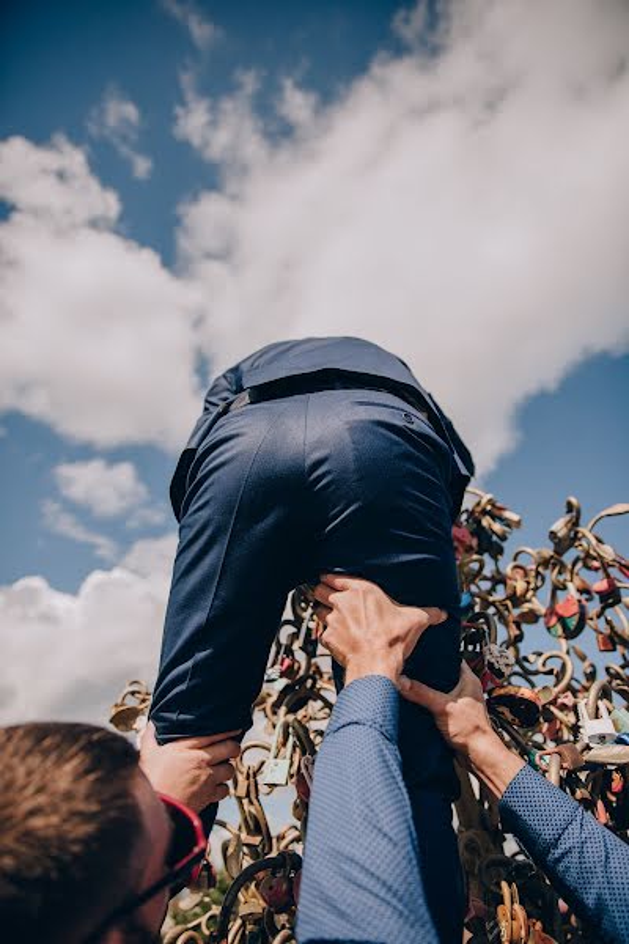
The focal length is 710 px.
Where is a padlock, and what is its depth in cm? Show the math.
Location: (275, 762)
Edge pixels: (272, 785), (285, 722)
Apparent size = sqrt((285 - 272)^2 + (785 - 722)^2) = 64 px
Physical size: about 8.5 cm
Distance from the camera = focal length * physical size / apparent size = 710 * 8.5 / 64 = 94.3 cm
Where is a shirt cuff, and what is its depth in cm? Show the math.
Location: (530, 803)
Edge pixels: (502, 820), (555, 787)
Apparent size = sqrt((555 - 502)^2 + (820 - 787)^2) = 62 px
Physical size: about 6.7 cm
Distance from the camera = focal length * physical size / apparent size = 710 * 6.7 / 62 = 76.7 cm
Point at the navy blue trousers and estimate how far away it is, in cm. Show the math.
Location: (293, 537)
Edge pixels: (279, 400), (448, 943)
Apparent size = sqrt((448 - 279)^2 + (943 - 400)^2) = 569 px
Physical size: about 63.8 cm
Distance from the camera = focal length * physical size / apparent size = 710 * 63.8 / 569 = 79.6 cm
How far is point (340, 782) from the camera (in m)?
0.605
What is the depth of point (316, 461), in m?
0.791
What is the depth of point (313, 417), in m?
0.820
